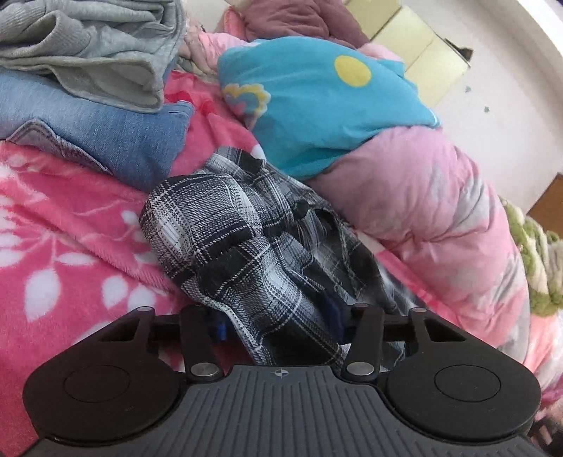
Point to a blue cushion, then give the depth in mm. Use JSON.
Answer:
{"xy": [317, 105], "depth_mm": 305}

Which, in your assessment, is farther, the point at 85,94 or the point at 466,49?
the point at 466,49

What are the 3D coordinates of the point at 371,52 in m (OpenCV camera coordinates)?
(0.230, -0.463, 0.542)

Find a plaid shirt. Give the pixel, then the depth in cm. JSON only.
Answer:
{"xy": [253, 243], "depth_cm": 12.4}

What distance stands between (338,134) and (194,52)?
372 mm

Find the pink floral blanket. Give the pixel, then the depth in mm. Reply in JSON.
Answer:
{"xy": [70, 239], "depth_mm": 98}

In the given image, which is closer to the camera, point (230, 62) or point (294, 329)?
point (294, 329)

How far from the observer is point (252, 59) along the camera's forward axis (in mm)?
333

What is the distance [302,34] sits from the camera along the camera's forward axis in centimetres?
60.9

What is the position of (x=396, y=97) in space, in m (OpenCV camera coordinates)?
(0.171, -0.203, 0.337)

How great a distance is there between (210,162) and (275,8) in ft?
2.474

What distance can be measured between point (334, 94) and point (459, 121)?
7.904ft

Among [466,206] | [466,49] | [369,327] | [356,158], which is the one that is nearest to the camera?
[369,327]

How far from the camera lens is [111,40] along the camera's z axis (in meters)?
0.129

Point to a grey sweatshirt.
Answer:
(88, 53)

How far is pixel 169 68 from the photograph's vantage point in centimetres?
23.7

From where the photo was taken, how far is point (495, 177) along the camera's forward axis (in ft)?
6.507

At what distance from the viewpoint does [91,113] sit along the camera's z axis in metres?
0.109

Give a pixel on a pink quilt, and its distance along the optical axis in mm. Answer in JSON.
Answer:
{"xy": [440, 218], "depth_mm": 339}

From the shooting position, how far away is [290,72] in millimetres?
318

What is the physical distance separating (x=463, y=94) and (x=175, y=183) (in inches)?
107.97

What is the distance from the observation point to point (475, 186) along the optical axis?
0.347 meters
